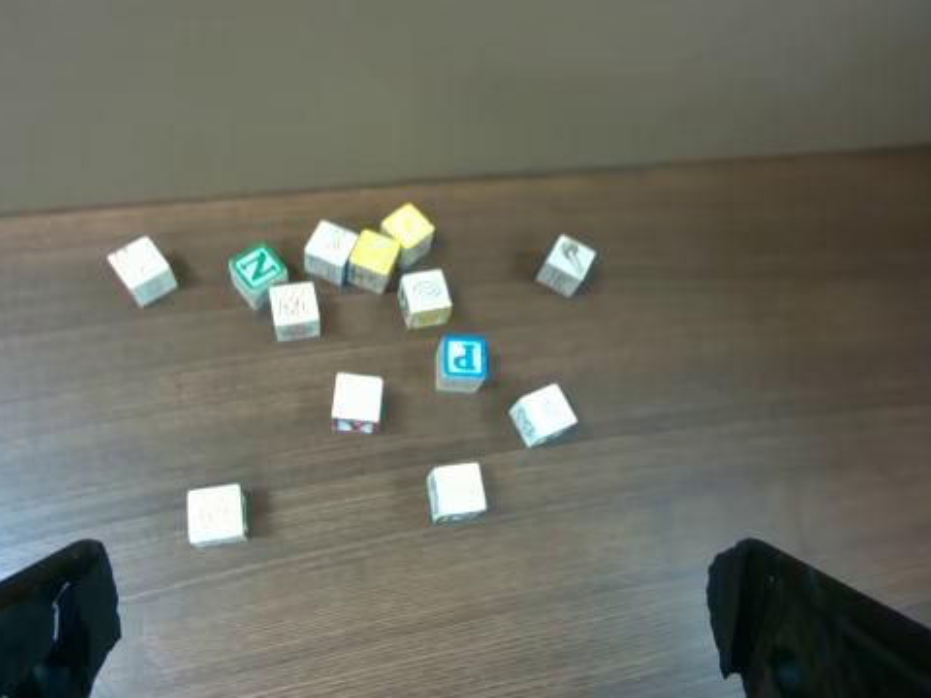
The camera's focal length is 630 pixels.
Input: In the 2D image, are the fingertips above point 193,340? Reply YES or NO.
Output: NO.
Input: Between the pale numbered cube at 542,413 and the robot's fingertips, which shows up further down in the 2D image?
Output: The robot's fingertips are further down in the 2D image.
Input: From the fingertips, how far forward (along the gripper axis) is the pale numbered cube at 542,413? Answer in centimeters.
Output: The gripper's remaining advance to be level with the pale numbered cube at 542,413 is 28.8 centimeters.
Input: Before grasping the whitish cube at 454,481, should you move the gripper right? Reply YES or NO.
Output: YES.
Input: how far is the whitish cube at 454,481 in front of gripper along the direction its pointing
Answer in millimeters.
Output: In the gripper's forward direction, the gap from the tips to the whitish cube at 454,481 measures 246 millimeters.
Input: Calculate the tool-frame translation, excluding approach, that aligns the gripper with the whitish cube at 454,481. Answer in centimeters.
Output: The in-plane displacement from the gripper axis to the whitish cube at 454,481 amounts to 2.0 centimeters right and 17.4 centimeters down.
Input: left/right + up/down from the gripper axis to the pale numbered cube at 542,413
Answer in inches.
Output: The sideways and vertical offset from the gripper's axis to the pale numbered cube at 542,413 is 3.1 inches right and 5.9 inches down.
